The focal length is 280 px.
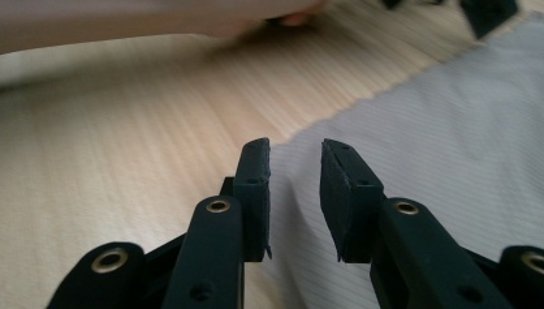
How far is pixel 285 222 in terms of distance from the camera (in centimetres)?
12.4

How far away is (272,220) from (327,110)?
0.072 metres

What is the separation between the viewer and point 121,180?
139 millimetres

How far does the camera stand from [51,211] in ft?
0.430

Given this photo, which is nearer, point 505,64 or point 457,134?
point 457,134

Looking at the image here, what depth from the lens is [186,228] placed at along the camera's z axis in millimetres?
125

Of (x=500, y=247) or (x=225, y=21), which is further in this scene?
(x=225, y=21)

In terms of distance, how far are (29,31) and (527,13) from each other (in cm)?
31.7

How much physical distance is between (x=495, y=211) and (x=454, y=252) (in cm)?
9.2

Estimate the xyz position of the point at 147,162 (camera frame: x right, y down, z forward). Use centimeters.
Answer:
(-6.4, 0.4, 14.5)

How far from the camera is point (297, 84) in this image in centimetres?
17.3

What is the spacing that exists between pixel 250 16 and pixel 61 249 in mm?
155

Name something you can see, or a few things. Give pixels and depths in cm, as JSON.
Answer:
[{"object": "bare forearm", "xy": [128, 22], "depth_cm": 15.1}]

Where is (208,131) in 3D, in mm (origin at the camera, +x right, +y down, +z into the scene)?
(-34, -13, 154)

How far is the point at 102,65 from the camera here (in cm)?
18.8

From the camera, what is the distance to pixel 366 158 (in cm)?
14.2

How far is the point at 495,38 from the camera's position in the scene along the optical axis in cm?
19.1

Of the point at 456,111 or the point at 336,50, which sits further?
the point at 336,50
